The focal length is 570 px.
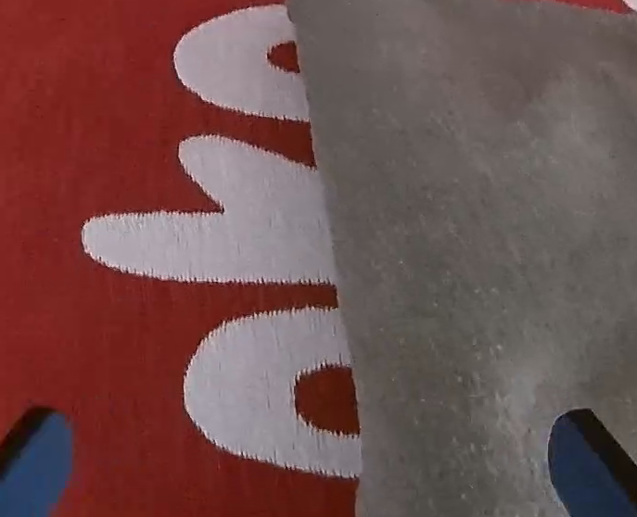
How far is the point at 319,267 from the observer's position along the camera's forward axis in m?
0.208

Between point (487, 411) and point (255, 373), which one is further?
point (255, 373)

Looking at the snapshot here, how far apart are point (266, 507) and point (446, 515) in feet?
0.249

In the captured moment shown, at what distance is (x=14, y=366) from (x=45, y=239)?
0.174 ft

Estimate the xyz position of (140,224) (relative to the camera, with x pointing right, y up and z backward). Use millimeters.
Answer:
(-69, 13, -213)

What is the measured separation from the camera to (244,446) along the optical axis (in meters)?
0.191

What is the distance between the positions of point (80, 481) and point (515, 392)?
15.7cm

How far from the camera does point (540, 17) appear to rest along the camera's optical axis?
19.7cm

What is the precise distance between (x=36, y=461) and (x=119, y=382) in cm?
10.7

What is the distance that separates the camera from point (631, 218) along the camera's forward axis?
0.520 ft

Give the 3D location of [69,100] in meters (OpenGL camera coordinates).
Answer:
(-0.112, 0.071, -0.233)

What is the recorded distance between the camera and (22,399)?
0.198 metres

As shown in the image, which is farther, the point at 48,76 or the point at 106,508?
the point at 48,76

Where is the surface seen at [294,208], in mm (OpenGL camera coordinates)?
(-9, 19, -214)

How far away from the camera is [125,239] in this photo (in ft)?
0.695

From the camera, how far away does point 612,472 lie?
86 mm

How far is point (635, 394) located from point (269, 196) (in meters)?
0.145

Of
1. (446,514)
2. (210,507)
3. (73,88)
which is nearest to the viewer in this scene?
(446,514)

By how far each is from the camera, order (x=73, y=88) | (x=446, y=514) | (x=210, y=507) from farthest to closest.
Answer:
(x=73, y=88) → (x=210, y=507) → (x=446, y=514)

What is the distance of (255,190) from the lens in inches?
8.53

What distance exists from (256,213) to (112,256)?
0.058 meters

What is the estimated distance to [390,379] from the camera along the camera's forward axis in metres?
0.152

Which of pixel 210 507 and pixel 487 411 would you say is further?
pixel 210 507
